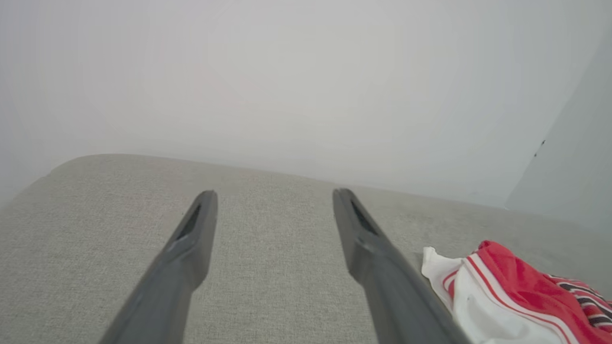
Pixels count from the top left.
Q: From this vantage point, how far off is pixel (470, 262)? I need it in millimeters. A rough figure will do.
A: Around 302 millimetres
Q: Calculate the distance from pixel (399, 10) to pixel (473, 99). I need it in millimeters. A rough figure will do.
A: Around 277 millimetres
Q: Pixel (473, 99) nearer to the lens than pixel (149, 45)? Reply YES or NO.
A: NO
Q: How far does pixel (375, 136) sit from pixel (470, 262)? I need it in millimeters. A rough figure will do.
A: Around 430 millimetres
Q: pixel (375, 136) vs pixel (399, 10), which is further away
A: Pixel (375, 136)
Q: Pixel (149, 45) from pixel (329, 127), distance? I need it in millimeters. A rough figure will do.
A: Around 412 millimetres
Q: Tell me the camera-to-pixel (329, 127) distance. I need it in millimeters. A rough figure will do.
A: Around 666 millimetres
